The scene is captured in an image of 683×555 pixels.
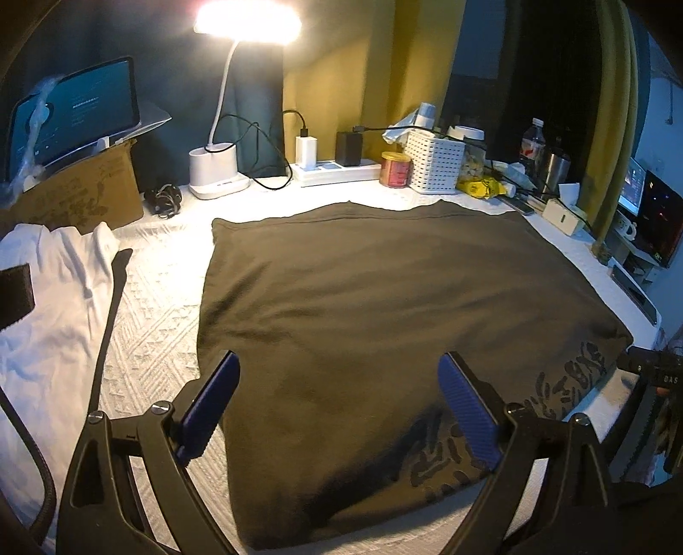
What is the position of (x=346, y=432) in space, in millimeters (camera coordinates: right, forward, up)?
(5, 137, -89)

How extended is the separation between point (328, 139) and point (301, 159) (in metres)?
0.08

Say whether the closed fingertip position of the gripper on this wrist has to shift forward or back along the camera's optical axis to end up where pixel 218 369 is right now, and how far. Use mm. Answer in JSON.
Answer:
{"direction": "back", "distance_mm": 38}

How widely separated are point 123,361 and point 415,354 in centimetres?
24.3

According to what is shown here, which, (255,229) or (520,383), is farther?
(255,229)

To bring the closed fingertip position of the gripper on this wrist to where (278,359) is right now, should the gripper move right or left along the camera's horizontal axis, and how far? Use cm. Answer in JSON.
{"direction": "left", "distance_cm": 4.2}

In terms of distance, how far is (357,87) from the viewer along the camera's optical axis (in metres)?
0.39

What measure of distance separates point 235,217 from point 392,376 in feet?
0.97

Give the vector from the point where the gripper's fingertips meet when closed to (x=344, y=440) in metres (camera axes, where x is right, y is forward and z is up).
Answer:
(0.003, 0.003, -0.058)

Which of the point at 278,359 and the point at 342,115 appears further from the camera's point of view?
the point at 342,115

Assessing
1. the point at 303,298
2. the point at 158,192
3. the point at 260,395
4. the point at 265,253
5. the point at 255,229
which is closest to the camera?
the point at 260,395

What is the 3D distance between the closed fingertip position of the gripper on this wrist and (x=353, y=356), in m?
0.06

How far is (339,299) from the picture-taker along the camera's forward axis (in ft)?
0.75

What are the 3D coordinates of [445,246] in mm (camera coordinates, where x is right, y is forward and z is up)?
(138, 318, 46)

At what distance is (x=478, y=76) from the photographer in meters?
0.59

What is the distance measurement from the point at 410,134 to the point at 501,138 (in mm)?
388

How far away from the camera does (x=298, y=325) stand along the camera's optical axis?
0.20 meters

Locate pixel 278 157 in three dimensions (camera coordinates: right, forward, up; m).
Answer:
(-0.118, 0.466, 0.245)

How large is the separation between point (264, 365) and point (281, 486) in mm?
87

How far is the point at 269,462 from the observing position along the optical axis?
11.8cm

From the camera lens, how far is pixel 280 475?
11.3cm

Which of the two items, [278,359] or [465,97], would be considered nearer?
[278,359]

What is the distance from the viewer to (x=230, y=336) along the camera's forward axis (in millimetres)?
194

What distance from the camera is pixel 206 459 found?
0.404 ft

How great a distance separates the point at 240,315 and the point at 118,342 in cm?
12.6

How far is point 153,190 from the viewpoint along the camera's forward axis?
0.37m

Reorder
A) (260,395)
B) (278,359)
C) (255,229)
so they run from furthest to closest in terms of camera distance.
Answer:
(255,229), (278,359), (260,395)
